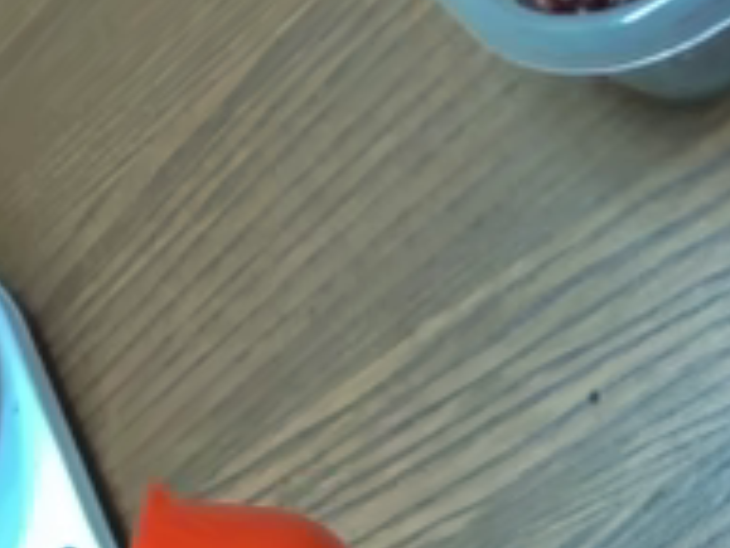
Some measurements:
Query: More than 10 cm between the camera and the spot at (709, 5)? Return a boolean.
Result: true
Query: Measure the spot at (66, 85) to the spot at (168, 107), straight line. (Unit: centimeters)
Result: Straight line: 5.5 cm.
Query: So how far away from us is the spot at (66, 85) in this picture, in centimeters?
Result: Approximately 45.7 cm.
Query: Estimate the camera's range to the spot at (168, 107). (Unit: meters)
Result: Its depth is about 0.428 m.
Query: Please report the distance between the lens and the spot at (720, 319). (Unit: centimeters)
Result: Its depth is about 31.6 cm.
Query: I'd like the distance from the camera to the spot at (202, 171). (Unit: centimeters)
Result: The depth is 41.2 cm.
